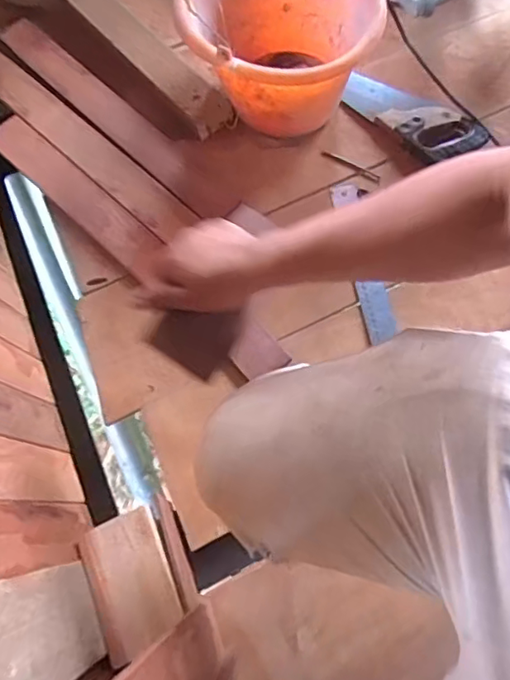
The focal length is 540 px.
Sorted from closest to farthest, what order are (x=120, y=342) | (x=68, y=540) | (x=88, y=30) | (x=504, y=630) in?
(x=504, y=630) < (x=68, y=540) < (x=120, y=342) < (x=88, y=30)

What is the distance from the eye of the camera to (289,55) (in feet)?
2.952

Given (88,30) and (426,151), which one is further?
(88,30)

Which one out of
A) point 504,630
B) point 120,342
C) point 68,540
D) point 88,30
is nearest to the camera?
point 504,630

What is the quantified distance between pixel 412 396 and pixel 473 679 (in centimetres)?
18.3

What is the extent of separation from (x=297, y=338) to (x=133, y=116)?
463 mm

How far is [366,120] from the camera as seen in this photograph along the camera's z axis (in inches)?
33.39

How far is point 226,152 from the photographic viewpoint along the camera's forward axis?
839mm

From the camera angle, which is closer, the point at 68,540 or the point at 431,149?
the point at 68,540

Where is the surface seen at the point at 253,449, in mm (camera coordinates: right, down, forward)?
(0, 83, 440)

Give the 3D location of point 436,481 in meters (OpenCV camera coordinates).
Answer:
(0.131, 0.100, 0.395)

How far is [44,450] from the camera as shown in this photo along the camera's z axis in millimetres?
652

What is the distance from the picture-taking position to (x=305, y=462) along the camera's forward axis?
1.392ft

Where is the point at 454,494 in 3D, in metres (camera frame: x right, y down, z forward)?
(0.142, 0.108, 0.389)

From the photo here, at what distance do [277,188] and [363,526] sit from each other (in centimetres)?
55.8

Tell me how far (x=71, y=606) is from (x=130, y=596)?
0.073m

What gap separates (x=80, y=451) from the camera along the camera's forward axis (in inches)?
35.03

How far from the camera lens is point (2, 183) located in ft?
3.538

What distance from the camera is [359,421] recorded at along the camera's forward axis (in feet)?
1.368

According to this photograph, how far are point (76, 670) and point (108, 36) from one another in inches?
35.28

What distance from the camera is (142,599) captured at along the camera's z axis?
610 mm

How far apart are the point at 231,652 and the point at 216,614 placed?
0.042 m

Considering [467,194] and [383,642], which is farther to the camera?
[383,642]
